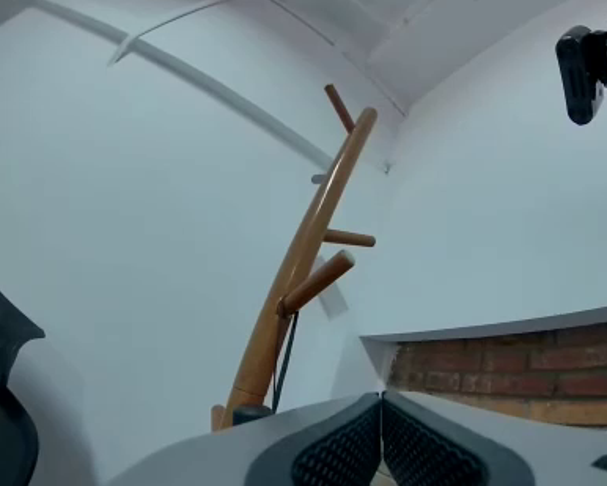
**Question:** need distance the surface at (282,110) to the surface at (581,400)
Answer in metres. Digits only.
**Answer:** 1.374

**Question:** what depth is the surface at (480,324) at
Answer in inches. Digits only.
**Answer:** 14.9

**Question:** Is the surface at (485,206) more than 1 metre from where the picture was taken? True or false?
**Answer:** false

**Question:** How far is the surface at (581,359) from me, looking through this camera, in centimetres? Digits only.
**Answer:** 21.3

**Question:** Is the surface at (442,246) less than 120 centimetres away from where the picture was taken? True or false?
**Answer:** true

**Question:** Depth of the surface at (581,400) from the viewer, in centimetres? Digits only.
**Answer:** 17.6

